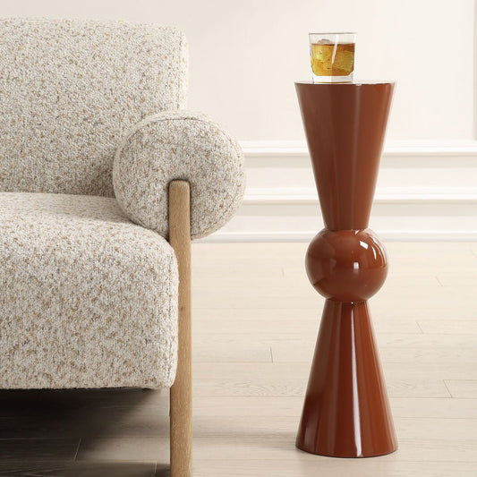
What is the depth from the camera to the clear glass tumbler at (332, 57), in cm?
312.8
